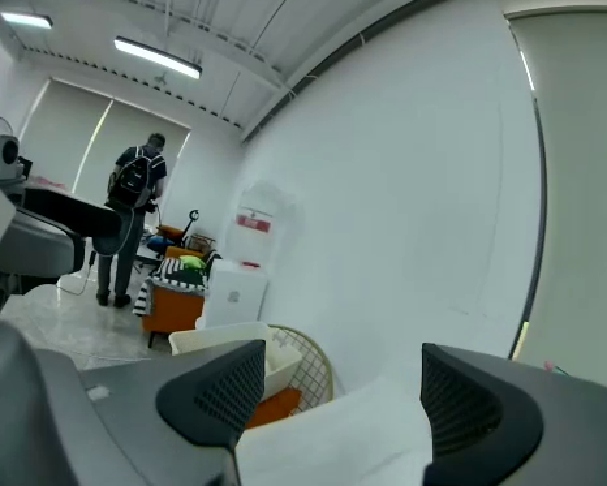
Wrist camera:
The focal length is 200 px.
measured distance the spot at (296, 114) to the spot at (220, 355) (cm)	207.8
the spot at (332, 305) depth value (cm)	63.8
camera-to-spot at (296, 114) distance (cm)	171.5
